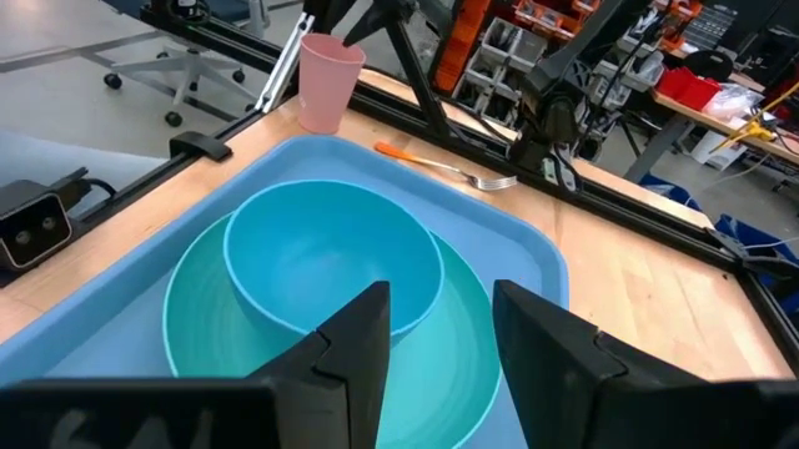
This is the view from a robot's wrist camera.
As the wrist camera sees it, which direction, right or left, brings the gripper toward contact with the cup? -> left
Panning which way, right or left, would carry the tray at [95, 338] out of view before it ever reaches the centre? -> right
